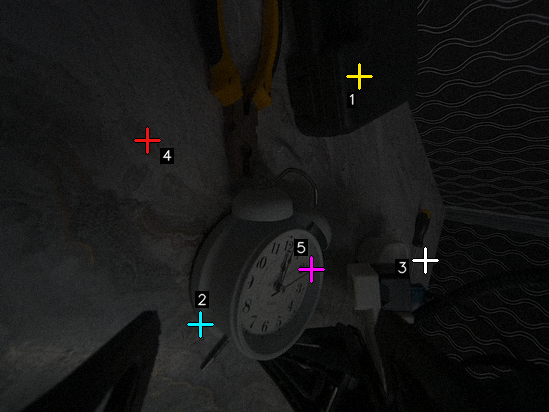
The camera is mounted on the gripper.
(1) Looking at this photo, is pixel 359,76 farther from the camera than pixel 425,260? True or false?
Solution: false
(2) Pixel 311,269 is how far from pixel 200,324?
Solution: approx 109 millimeters
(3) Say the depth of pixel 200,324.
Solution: Its depth is about 202 millimeters.
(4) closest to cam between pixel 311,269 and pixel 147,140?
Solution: Pixel 147,140 is closest.
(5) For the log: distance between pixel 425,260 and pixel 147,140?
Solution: 795 millimeters
